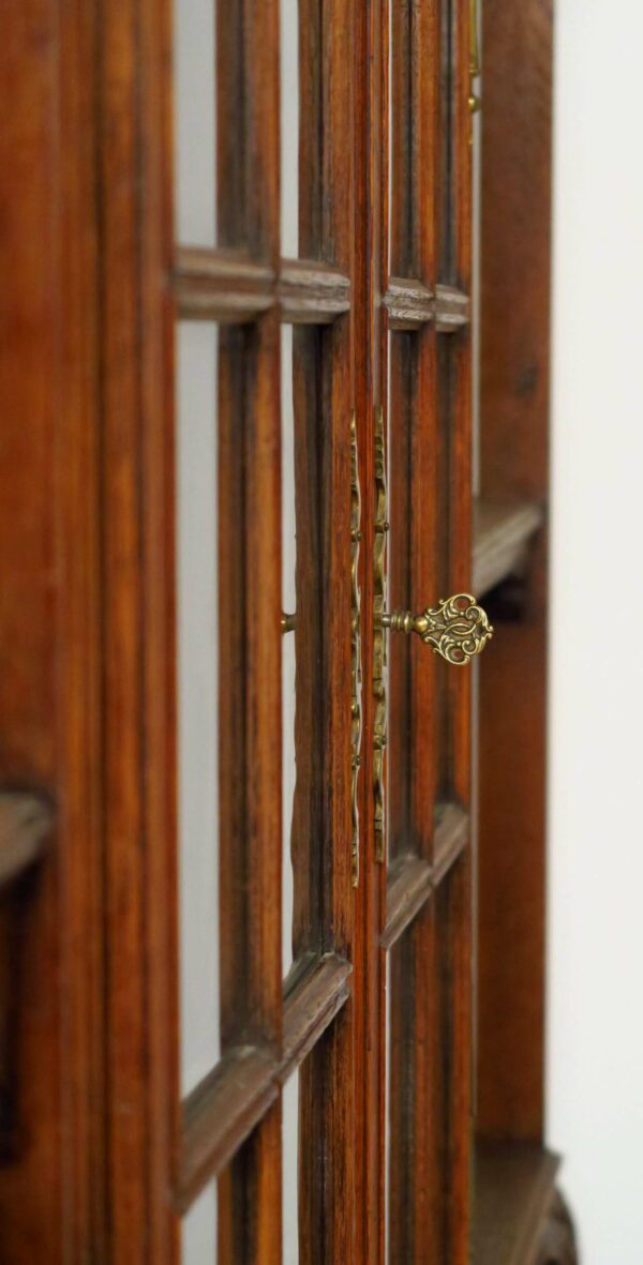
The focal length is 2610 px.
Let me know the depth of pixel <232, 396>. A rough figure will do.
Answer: Looks like 100 cm.
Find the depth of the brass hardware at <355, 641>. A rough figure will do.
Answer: Roughly 114 cm from the viewpoint.
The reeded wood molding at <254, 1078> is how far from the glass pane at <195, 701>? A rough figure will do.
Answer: Looks like 15 cm.
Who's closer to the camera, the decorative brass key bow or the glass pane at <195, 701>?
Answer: The glass pane, by the look of it.
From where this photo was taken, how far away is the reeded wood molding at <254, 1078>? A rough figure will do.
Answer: Its depth is about 102 cm.
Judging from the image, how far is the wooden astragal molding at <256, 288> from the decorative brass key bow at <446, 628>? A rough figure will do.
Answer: roughly 29 cm
